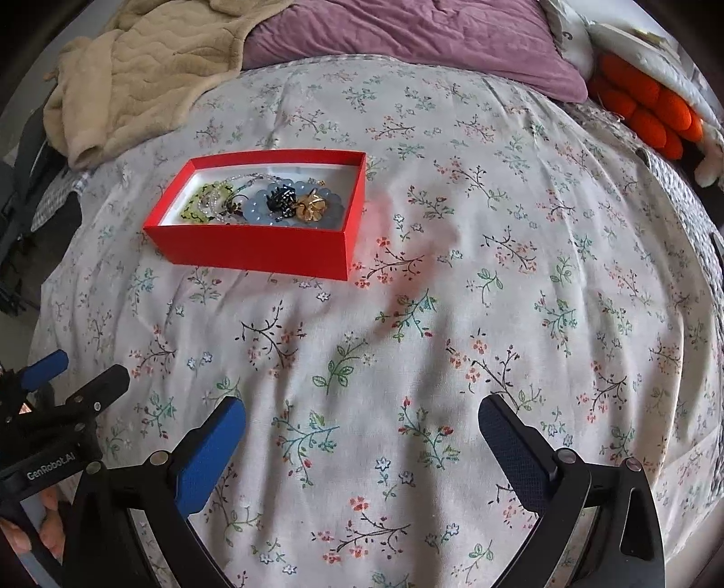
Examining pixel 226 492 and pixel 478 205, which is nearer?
pixel 226 492

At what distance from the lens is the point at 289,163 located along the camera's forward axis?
212 millimetres

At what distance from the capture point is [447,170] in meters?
0.25

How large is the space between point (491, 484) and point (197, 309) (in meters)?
0.25

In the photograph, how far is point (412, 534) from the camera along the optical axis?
134 mm

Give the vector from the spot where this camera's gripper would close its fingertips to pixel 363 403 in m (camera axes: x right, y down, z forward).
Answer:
(-0.001, 0.019, 0.045)

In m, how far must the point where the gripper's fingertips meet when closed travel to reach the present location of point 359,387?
0.05

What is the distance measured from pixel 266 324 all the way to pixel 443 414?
13.7 centimetres

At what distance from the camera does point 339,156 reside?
202 millimetres

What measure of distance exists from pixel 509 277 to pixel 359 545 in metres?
0.23

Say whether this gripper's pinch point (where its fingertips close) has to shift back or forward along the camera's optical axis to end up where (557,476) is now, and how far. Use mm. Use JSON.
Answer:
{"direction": "back", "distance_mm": 75}

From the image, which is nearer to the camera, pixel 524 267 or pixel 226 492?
pixel 226 492

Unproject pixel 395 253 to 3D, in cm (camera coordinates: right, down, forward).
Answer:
(2.7, -5.3, 22.3)

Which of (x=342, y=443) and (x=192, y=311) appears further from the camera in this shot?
(x=192, y=311)

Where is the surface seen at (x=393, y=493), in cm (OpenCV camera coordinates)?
(1.9, 11.0, 15.0)

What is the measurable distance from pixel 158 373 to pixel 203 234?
0.385 ft

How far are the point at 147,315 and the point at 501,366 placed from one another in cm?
29.5

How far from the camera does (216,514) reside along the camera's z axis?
138 millimetres

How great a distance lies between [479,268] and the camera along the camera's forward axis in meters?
0.20

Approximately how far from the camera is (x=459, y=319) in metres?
0.19

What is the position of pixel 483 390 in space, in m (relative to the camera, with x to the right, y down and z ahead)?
(0.081, 0.049, 0.171)

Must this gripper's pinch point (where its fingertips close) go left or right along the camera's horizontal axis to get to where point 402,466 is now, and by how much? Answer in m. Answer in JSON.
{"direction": "right", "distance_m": 0.023}

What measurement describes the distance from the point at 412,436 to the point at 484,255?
0.15 metres

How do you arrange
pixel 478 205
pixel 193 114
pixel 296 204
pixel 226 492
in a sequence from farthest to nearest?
pixel 193 114 → pixel 478 205 → pixel 296 204 → pixel 226 492

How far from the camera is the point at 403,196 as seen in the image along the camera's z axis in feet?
0.81

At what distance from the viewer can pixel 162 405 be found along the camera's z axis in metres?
0.17

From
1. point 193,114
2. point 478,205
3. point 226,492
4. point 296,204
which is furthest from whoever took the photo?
point 193,114
